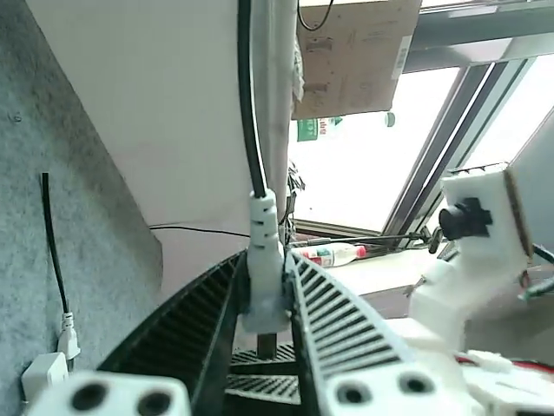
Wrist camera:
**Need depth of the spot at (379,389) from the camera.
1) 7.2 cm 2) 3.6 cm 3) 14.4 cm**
1)

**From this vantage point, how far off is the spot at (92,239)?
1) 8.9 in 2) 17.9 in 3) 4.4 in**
2)

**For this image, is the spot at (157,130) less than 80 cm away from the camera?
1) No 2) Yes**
2)

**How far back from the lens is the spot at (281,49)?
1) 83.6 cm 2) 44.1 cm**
2)

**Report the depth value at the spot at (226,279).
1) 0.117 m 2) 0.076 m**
1)

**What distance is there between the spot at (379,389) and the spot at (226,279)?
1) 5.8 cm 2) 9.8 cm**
1)

